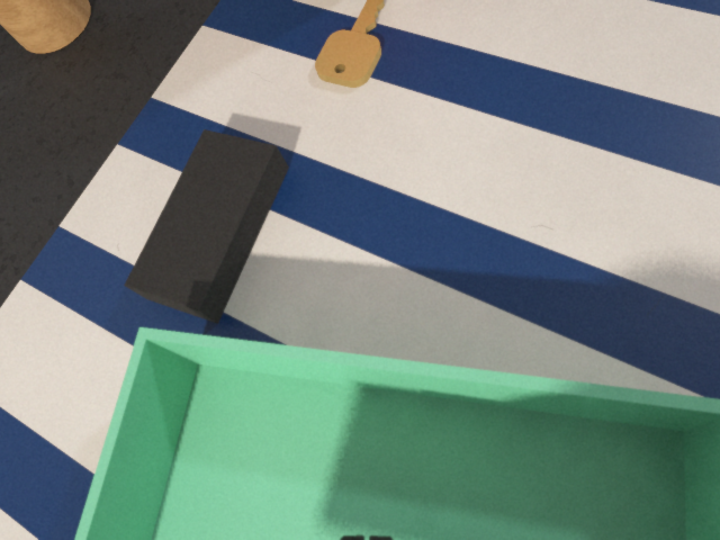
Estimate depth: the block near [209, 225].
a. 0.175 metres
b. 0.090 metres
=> a
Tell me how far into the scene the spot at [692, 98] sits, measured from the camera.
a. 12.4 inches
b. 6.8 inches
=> b
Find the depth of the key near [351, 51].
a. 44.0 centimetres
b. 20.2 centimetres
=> b
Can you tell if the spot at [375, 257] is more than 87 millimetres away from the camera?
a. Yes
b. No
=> a
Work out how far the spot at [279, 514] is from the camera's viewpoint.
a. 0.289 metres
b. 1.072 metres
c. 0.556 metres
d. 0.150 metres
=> d
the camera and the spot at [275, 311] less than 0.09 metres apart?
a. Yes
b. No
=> b
